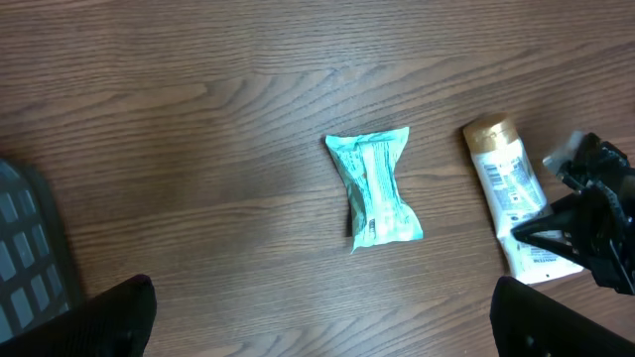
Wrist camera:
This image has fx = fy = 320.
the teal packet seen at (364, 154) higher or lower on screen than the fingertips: higher
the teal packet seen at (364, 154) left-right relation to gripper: right
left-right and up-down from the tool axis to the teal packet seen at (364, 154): 48 millimeters to the right, 52 millimeters down
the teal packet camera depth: 336 millimeters
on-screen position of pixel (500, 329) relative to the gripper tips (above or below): below
